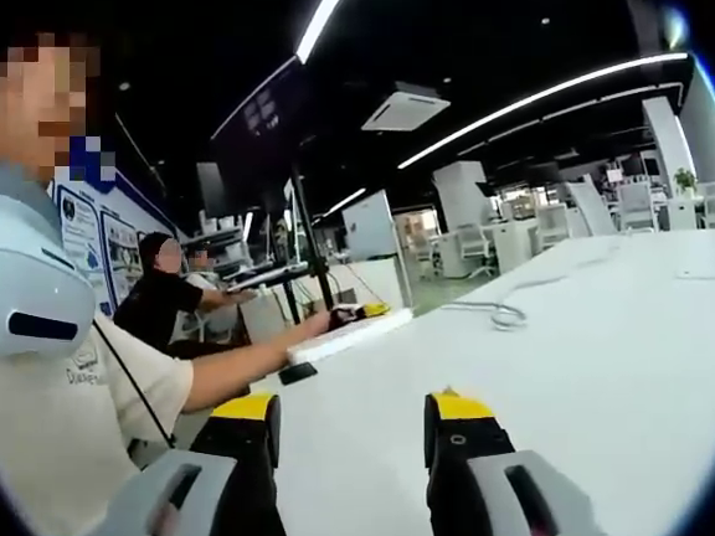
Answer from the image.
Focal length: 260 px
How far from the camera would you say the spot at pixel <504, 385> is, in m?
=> The spot at pixel <504, 385> appears at a camera distance of 0.20 m.
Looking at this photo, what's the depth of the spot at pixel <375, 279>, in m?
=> From the lens, the spot at pixel <375, 279> is about 2.08 m away.
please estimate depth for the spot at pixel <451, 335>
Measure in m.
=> The camera sees the spot at pixel <451, 335> at a depth of 0.35 m.
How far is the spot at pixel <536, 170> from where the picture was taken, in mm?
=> The estimated depth of the spot at pixel <536, 170> from the camera is 3157 mm.
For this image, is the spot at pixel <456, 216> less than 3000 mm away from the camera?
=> no
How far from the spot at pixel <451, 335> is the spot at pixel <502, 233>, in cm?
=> Measured point to point, the spot at pixel <502, 233> and the spot at pixel <451, 335> are 346 cm apart.
